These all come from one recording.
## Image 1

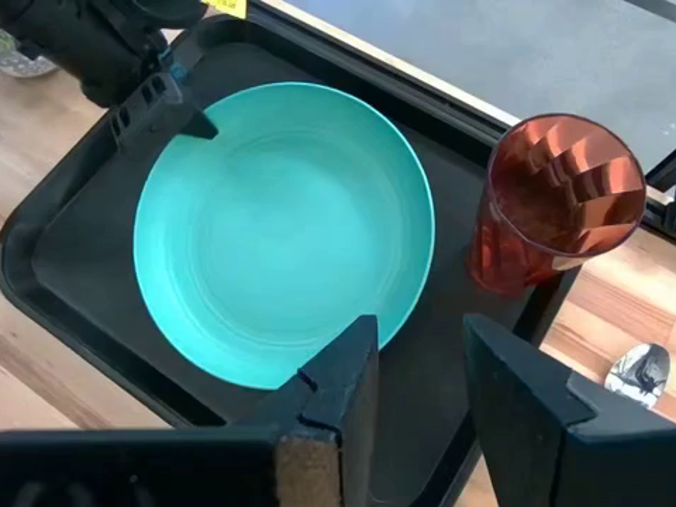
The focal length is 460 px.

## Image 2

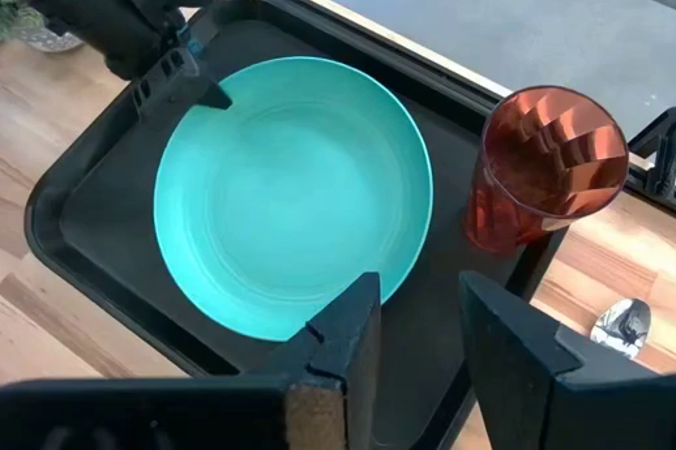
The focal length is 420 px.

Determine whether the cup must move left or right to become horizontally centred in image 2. left
